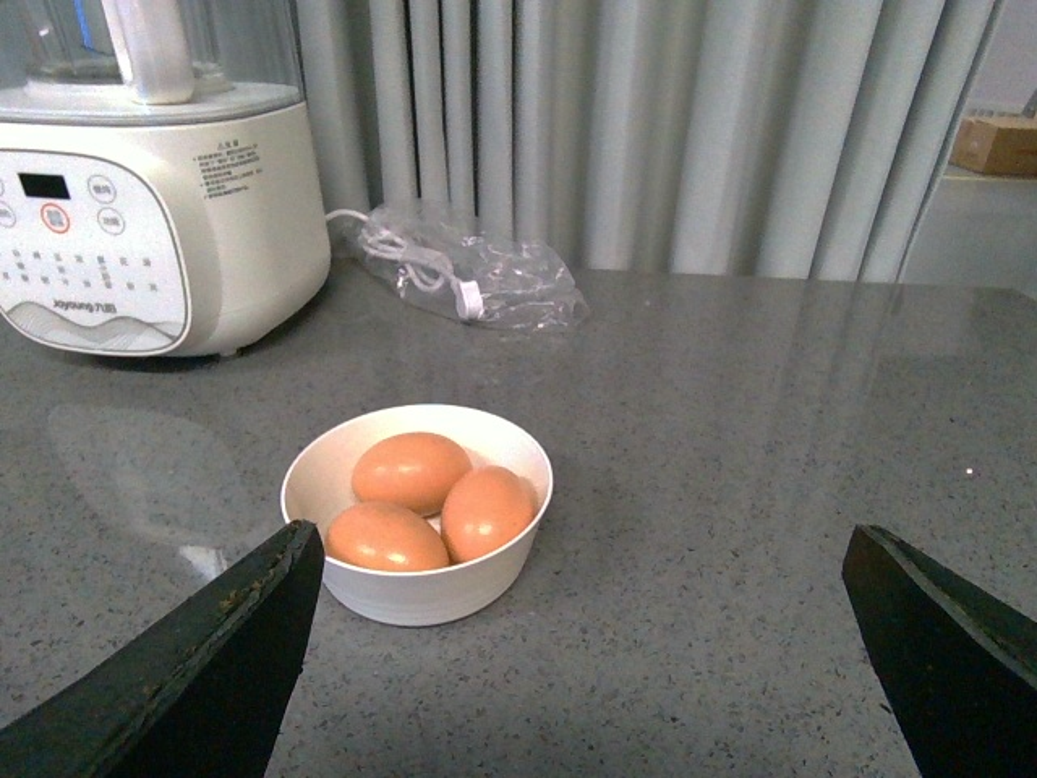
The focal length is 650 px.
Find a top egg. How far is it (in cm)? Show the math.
Pixel: (412, 469)
Edges: (360, 457), (456, 481)
Apparent size = √((456 - 360)² + (481 - 457)²) = 99 px
True size ≈ 4.9 cm
Depth = focal length × true size / apparent size = 650 × 4.9 / 99 = 32.2 cm
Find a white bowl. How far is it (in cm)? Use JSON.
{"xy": [426, 598], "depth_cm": 25.1}
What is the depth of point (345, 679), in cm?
25.1
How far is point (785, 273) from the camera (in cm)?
67.2
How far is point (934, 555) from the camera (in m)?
0.317
